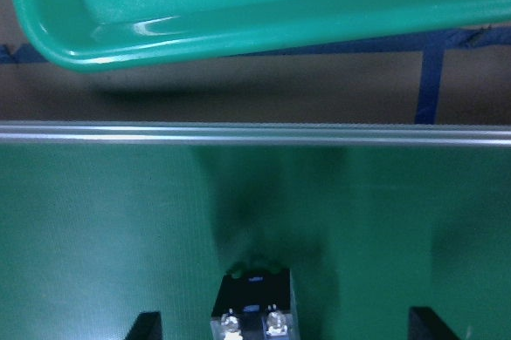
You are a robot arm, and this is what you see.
Counting only the direction the gripper points, the green tray at (92, 16) is ahead of the jaw tips by 5.5 centimetres.
You point straight at the green tray at (92, 16) after moving 9.1 centimetres left and 13.0 centimetres up.
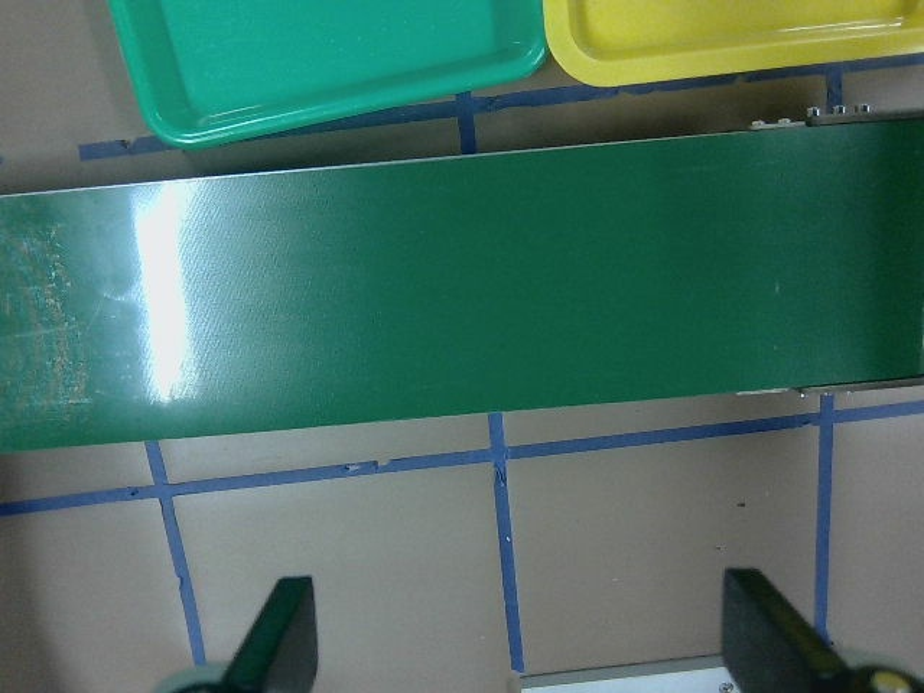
Counting only the direction the gripper points, the green tray at (225, 71) is ahead of the jaw tips by 28.1 centimetres.
You point straight at the green tray at (225, 71) after moving 16.2 centimetres left and 19.9 centimetres up.
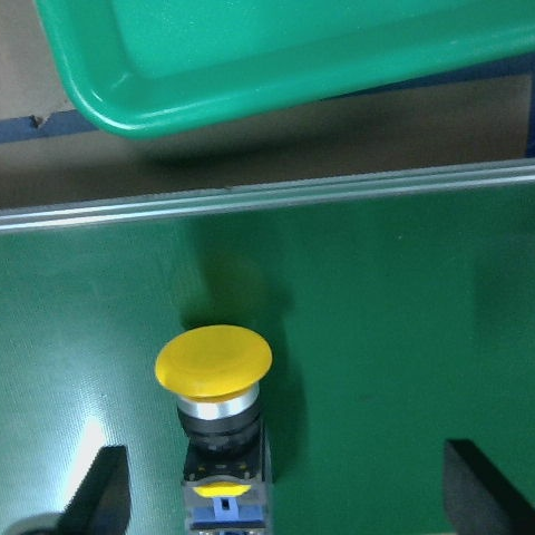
Counting only the direction the gripper points, the green tray at (151, 67) is ahead of the jaw tips by 7.1 centimetres.
You point straight at the green tray at (151, 67) after moving 5.1 centimetres left and 13.4 centimetres up.
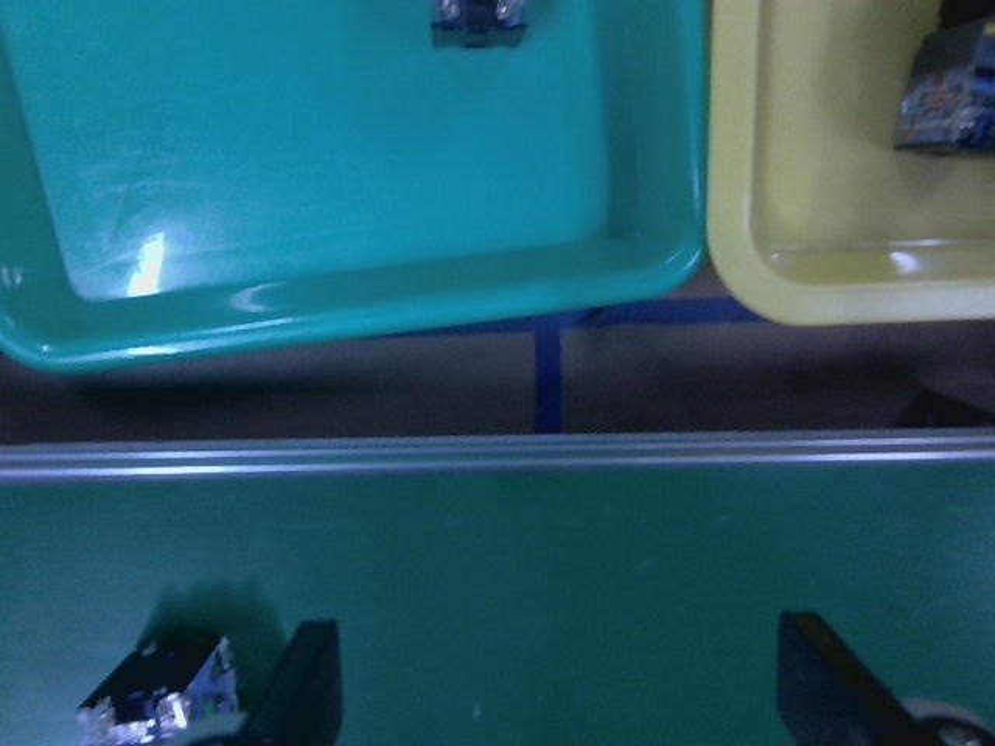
Counting only the direction the gripper points, the green tray at (233, 174) is ahead of the jaw tips by 10.7 centimetres.
You point straight at the green tray at (233, 174) after moving 10.6 centimetres left and 11.6 centimetres up.
